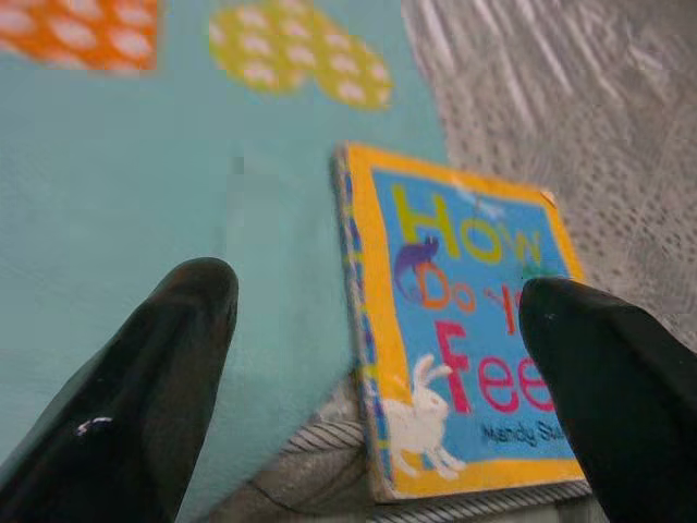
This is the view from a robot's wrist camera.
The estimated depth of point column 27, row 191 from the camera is 0.189 m.
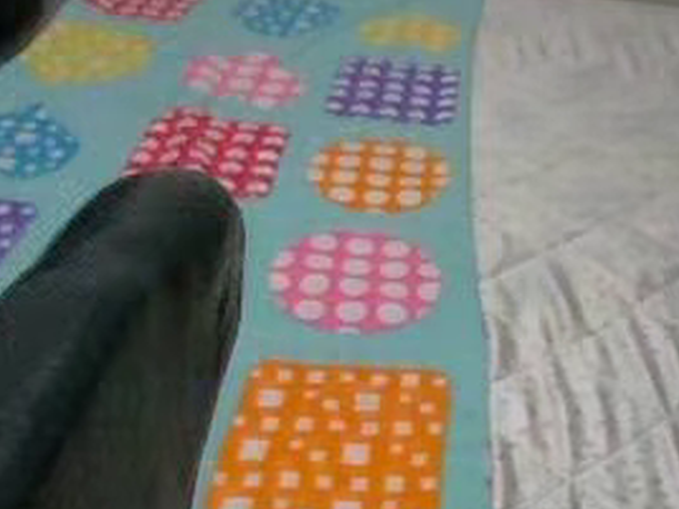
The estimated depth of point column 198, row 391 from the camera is 0.093 m.
